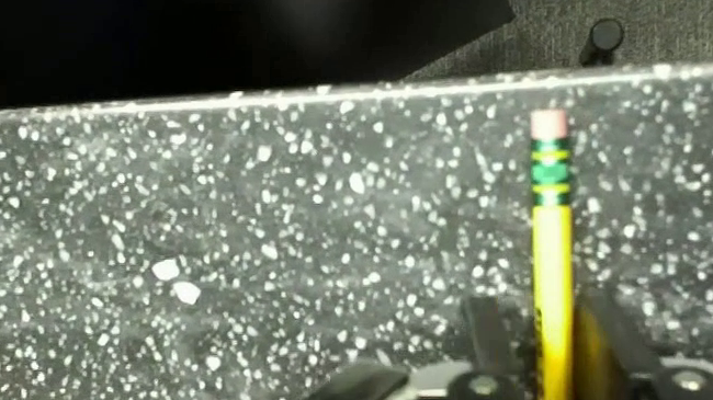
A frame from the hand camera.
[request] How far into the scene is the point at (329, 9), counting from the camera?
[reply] 0.465 meters
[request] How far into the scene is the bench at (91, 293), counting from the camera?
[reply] 0.200 meters
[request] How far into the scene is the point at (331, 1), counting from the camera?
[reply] 0.453 meters
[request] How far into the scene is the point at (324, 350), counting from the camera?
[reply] 0.186 meters
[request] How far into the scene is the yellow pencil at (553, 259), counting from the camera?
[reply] 0.164 meters
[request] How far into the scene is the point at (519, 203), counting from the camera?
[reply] 0.170 meters
